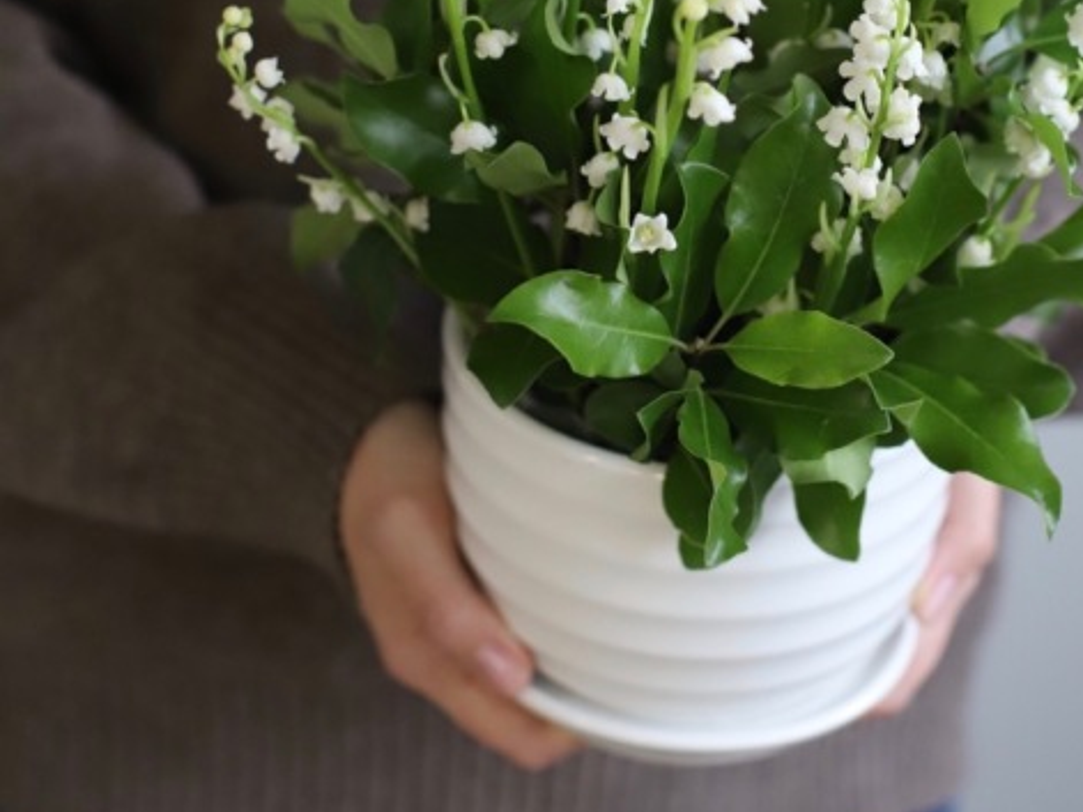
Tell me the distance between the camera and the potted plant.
71.0 centimetres.
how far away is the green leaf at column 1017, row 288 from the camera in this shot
71.2 centimetres.
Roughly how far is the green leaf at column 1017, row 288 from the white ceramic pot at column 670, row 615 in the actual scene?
13.5 centimetres.
